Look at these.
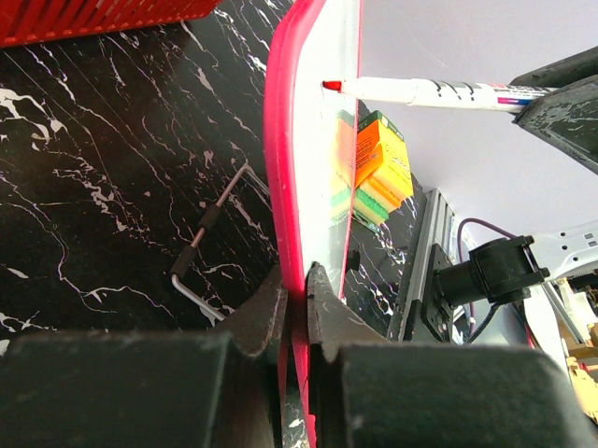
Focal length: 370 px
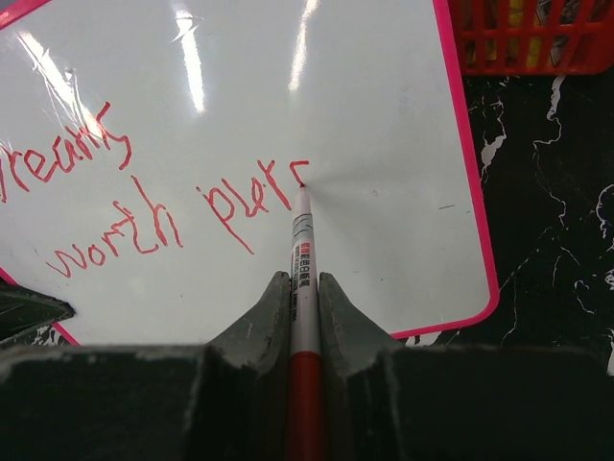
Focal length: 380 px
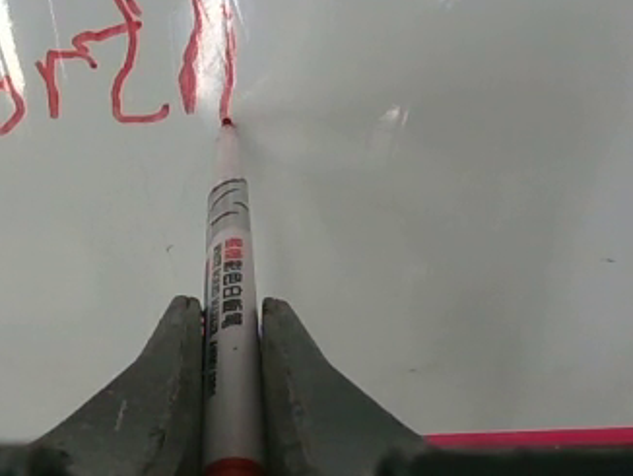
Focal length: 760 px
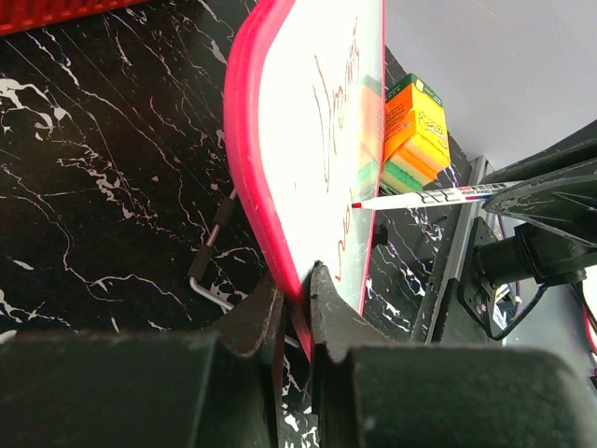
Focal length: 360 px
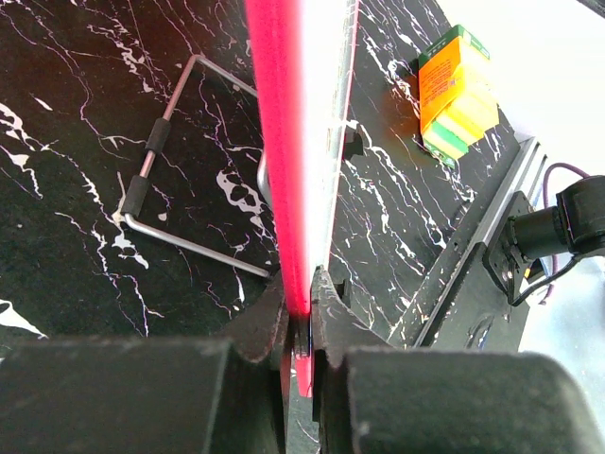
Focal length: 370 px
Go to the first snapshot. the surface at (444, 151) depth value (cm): 77.4
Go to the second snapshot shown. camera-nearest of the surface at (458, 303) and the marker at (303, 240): marker at (303, 240)
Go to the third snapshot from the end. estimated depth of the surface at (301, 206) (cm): 23.1
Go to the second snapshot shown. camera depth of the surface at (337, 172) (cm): 21.8
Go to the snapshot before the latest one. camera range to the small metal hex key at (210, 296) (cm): 26.5
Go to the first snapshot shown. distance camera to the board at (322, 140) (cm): 13.6
